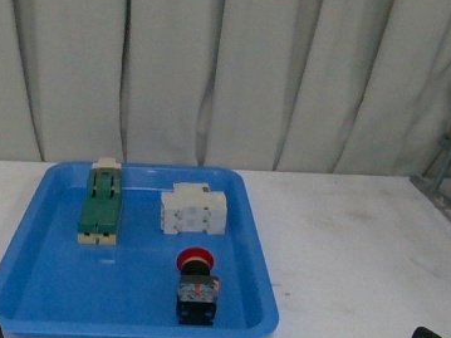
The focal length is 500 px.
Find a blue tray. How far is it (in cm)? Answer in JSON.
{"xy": [53, 287], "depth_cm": 51.4}
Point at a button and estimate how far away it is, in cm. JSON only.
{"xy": [196, 283], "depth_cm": 47.6}
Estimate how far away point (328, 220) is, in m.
0.645
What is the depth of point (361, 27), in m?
0.629
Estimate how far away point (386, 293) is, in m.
0.524
